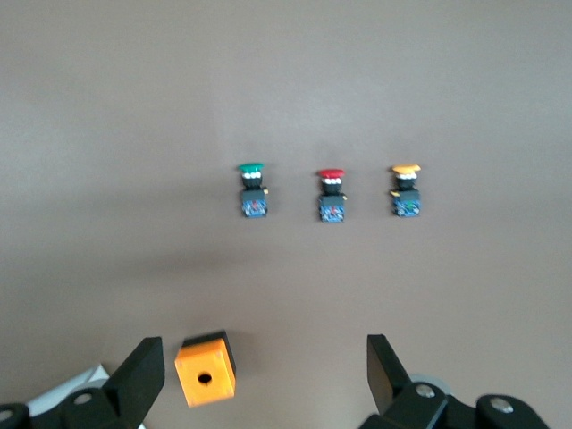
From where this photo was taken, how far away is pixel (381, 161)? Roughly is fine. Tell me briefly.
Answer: The camera is 21 inches from pixel (381, 161).
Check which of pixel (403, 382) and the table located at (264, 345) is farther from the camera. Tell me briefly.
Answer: The more distant is the table located at (264, 345).
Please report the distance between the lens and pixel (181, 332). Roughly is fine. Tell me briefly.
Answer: Maybe 22 inches.
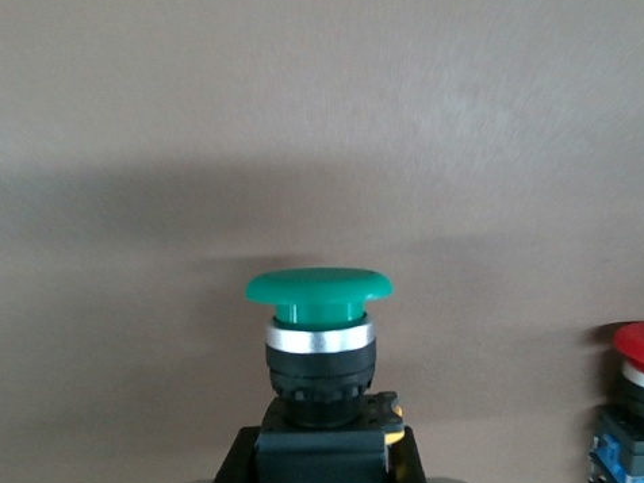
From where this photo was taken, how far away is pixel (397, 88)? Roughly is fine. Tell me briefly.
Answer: The camera is 8 inches from pixel (397, 88).
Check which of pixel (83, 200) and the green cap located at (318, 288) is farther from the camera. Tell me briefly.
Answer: The more distant is pixel (83, 200).
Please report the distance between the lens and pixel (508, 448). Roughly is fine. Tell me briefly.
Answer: Maybe 8 inches.
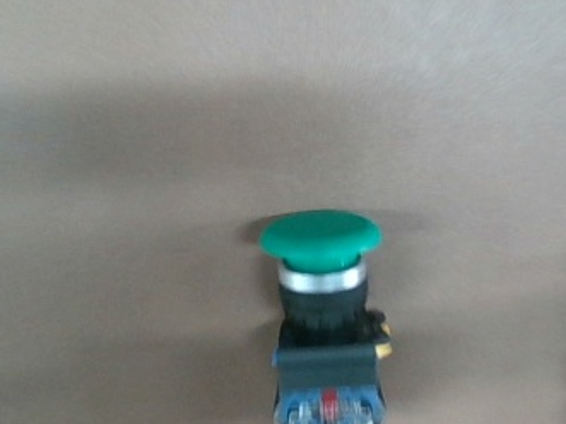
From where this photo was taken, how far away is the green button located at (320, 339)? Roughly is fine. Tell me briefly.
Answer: The camera is 8 inches from the green button located at (320, 339).
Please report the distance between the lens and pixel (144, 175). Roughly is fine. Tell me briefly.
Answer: Maybe 9 inches.
